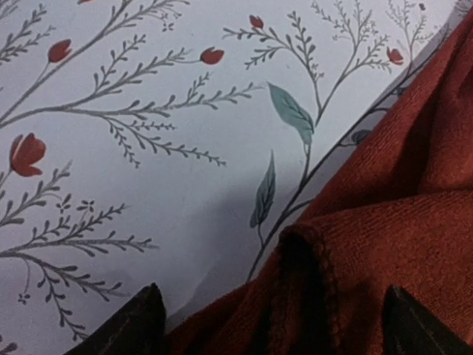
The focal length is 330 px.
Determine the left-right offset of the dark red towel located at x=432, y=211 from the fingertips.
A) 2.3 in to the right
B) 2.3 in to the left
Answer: A
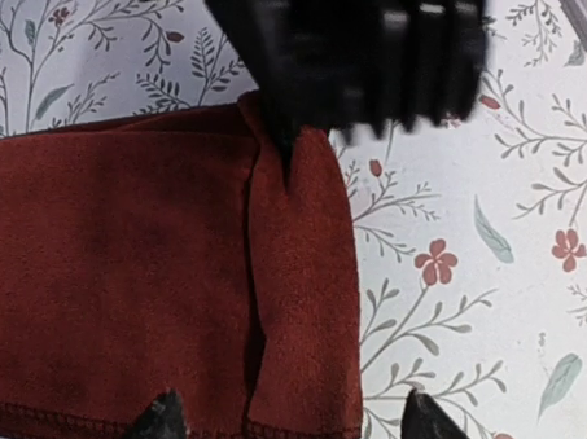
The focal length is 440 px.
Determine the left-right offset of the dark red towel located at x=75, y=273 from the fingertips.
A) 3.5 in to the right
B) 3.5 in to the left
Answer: B
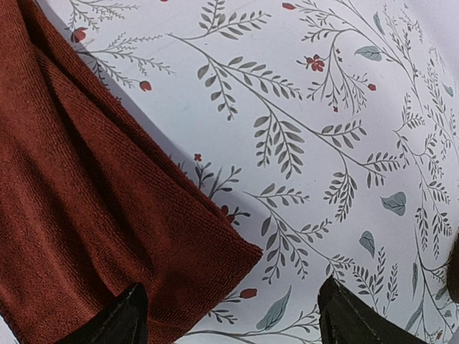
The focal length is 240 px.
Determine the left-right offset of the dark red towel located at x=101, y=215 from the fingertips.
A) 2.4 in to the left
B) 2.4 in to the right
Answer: A
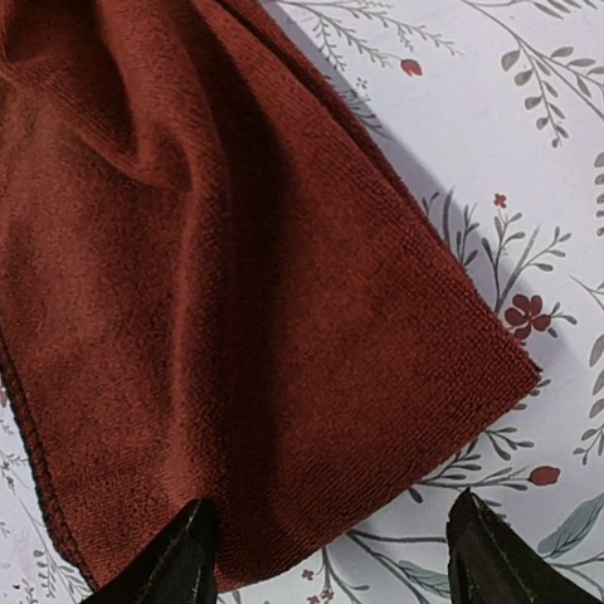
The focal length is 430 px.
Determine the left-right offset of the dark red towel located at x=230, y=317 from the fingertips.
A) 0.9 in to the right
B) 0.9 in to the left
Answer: B
